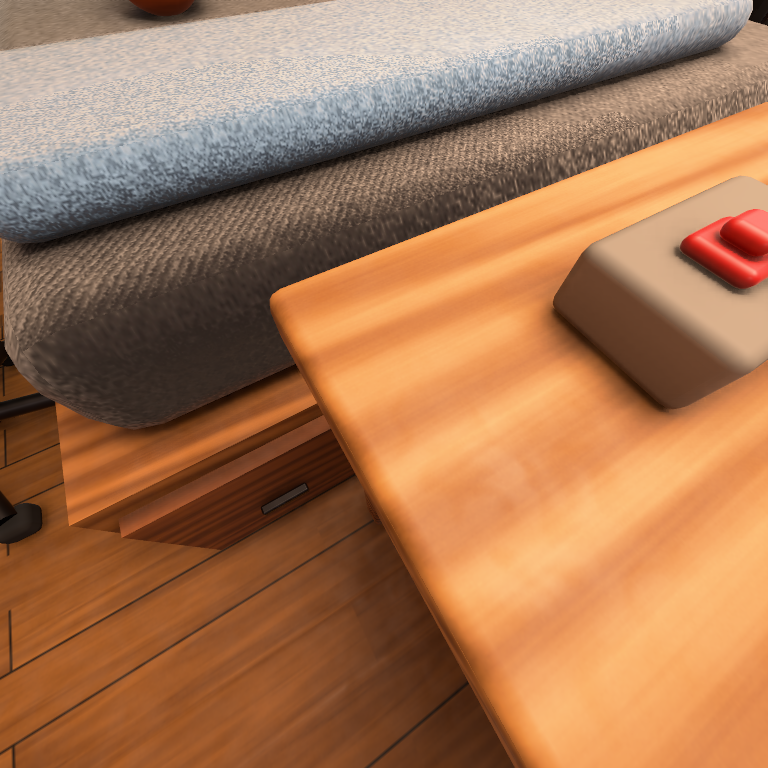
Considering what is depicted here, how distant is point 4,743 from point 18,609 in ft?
0.792

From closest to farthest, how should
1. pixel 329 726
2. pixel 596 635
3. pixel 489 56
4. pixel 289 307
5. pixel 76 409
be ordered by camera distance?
pixel 596 635 < pixel 289 307 < pixel 76 409 < pixel 489 56 < pixel 329 726

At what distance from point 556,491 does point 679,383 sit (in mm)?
79

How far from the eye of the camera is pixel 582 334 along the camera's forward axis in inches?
7.78

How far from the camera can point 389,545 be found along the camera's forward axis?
2.760ft

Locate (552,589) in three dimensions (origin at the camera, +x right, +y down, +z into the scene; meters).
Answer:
(0.068, 0.083, 0.133)

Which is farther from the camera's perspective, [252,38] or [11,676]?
[11,676]

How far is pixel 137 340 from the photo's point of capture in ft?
1.178

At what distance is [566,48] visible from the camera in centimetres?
52.0

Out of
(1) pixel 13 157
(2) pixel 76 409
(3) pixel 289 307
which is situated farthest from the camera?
(2) pixel 76 409

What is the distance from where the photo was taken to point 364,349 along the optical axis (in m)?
0.191

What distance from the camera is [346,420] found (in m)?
0.170

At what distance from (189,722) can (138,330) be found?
831 millimetres

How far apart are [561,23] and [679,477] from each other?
0.767 meters

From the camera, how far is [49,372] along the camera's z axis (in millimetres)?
342

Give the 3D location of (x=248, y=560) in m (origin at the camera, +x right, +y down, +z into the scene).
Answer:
(-0.340, 0.442, 0.821)

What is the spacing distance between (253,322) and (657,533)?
0.414m

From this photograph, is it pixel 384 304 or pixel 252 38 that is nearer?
pixel 384 304

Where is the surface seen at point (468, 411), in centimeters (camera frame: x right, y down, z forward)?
(4.4, 1.4, 17.2)

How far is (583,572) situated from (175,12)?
1.292m

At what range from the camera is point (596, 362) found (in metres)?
0.188

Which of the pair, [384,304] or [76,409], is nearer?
[384,304]

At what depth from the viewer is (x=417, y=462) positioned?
15.8 centimetres
